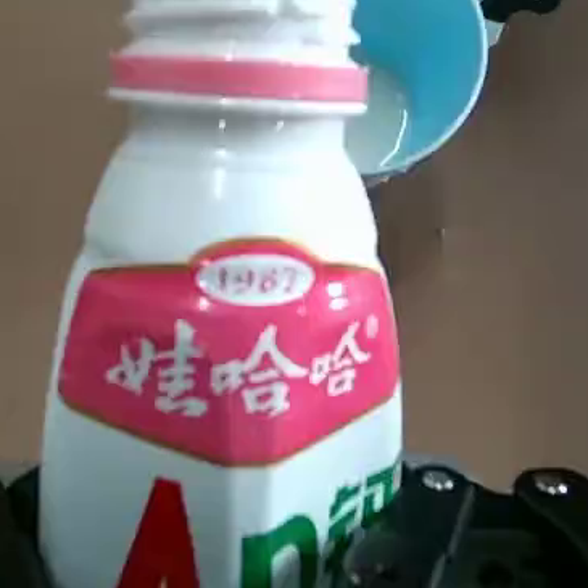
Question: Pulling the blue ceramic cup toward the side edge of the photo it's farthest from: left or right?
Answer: Left

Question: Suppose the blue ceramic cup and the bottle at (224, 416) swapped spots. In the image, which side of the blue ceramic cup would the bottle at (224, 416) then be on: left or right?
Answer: Right

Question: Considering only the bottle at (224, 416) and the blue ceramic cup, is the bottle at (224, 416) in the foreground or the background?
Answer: The foreground

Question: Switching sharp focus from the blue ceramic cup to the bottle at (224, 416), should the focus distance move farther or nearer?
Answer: Nearer

